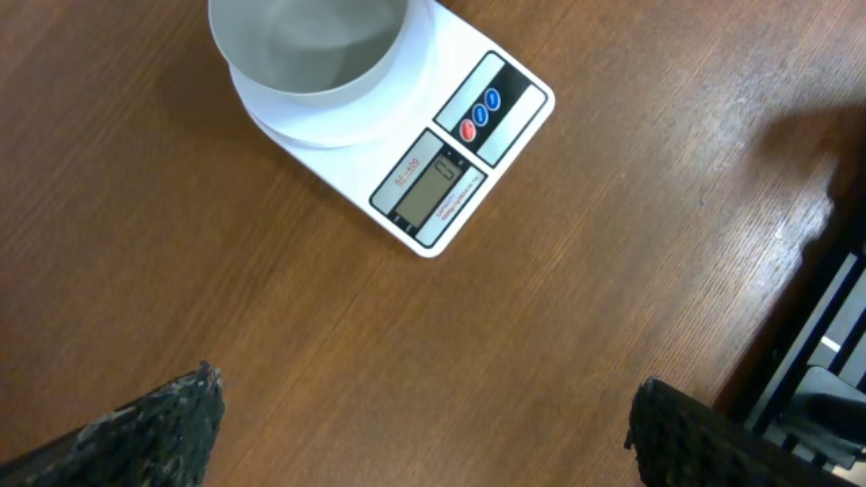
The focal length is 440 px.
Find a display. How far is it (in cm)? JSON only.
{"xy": [440, 176], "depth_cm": 31.0}
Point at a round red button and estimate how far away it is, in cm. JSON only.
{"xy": [467, 127], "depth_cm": 31.3}
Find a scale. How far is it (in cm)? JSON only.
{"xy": [413, 149], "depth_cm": 30.9}
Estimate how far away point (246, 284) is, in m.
0.327
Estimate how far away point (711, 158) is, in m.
0.322
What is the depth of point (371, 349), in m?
0.317
